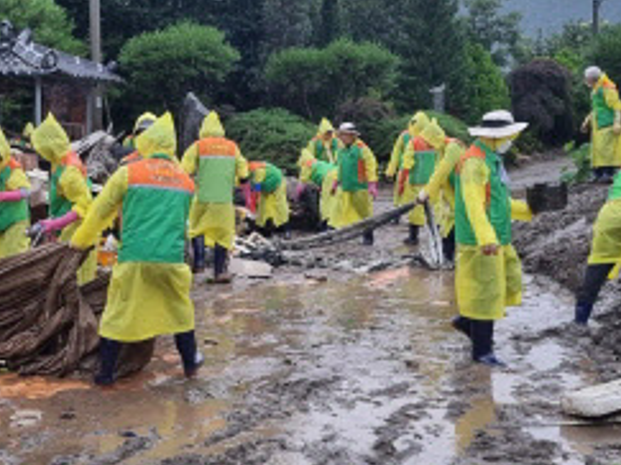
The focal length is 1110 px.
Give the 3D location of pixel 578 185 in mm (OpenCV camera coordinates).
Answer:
(3894, -704, 17188)

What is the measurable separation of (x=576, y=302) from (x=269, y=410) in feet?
14.1

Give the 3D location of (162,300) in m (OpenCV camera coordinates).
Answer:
(-0.91, 0.42, 6.81)

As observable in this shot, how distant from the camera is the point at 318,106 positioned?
30.0m

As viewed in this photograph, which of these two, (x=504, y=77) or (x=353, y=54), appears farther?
(x=504, y=77)

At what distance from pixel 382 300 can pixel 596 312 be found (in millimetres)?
1979

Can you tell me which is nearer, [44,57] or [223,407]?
[223,407]

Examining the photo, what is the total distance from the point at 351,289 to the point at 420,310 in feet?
4.93

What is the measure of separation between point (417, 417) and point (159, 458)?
1576 mm

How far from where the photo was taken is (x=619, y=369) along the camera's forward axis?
292 inches

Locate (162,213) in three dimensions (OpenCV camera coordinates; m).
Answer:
(-0.91, -0.12, 6.78)

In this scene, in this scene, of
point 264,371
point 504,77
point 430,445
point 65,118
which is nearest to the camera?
point 430,445

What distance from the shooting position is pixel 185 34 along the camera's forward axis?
26755 millimetres

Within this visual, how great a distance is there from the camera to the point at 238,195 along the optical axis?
1705 centimetres

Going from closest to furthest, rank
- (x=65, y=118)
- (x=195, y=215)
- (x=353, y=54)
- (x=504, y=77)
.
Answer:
(x=195, y=215)
(x=65, y=118)
(x=353, y=54)
(x=504, y=77)

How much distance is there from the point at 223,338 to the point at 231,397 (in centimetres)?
200

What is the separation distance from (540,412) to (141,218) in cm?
253

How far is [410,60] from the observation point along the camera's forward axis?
107ft

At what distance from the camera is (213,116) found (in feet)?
38.1

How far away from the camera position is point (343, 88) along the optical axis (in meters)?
29.5

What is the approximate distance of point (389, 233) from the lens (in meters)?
16.6

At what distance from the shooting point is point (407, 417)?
6205 millimetres

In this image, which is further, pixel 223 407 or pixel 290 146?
pixel 290 146
